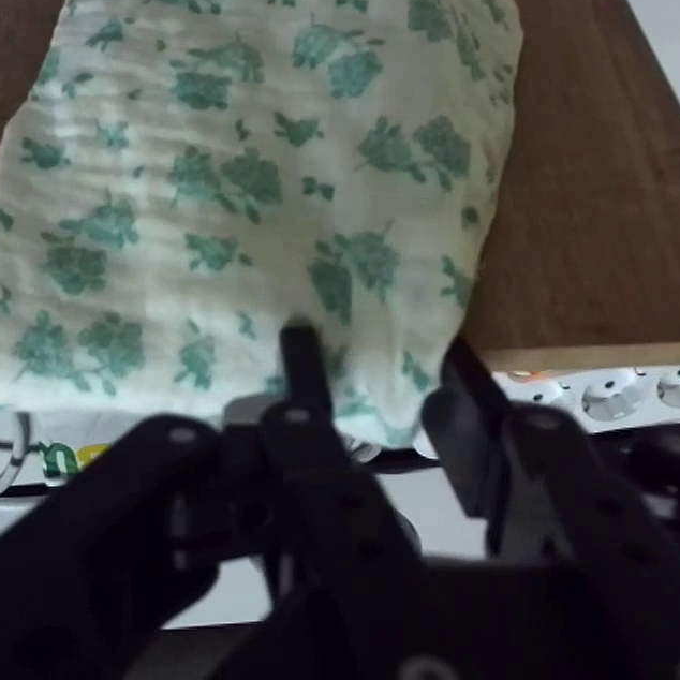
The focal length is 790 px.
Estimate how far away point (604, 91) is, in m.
0.217
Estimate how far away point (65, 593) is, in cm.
8.8
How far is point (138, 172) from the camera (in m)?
0.179
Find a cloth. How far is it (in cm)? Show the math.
Location: (253, 152)
Opposite edges: (3, 139), (497, 188)
Apparent size = sqrt((497 - 3)**2 + (188 - 139)**2) = 496 px
Physical size ~ 11.7 cm
Depth = focal length * physical size / apparent size = 790 * 11.7 / 496 = 18.6 cm
